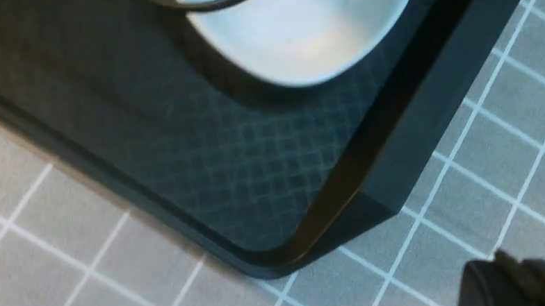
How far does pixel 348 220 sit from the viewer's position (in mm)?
333

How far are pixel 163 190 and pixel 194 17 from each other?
94 millimetres

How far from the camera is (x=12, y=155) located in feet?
1.077

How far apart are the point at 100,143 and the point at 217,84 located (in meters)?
0.072

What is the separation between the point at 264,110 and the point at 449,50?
11.2cm

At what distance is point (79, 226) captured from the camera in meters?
0.329

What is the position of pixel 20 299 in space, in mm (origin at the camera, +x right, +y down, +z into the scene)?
(-126, 73, 318)

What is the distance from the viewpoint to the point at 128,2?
1.150 ft

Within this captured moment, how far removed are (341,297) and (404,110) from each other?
0.111 m

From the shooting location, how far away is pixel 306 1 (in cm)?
37.9

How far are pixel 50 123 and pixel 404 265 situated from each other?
21.3cm

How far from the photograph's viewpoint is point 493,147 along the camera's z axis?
1.297 ft

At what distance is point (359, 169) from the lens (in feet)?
1.134

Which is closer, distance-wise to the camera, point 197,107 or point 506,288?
point 506,288

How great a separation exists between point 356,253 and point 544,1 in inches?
8.43

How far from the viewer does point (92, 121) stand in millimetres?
337

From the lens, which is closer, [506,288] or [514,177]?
[506,288]

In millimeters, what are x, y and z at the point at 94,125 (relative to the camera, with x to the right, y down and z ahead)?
(-95, -14, 337)

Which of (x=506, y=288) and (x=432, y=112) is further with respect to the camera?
(x=432, y=112)

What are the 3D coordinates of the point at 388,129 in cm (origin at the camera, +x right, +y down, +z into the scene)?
(6.5, -1.3, 35.0)

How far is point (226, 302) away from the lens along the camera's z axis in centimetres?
33.9
